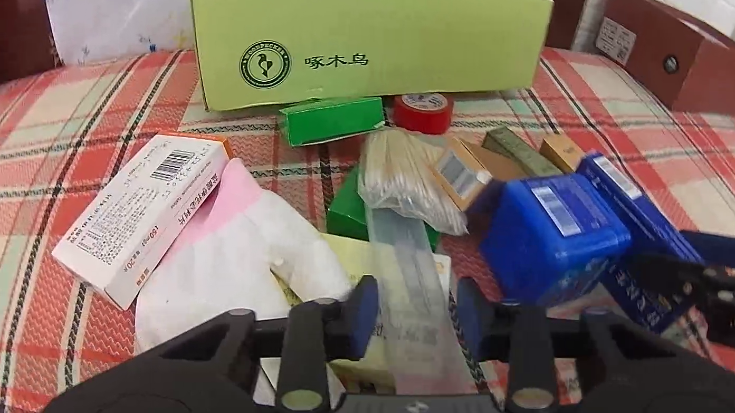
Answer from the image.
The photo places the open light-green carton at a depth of 10.2 in.
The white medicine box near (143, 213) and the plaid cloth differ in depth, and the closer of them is the white medicine box.
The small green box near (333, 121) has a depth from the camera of 8.9 in.
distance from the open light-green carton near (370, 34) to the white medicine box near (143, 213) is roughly 7.4 in
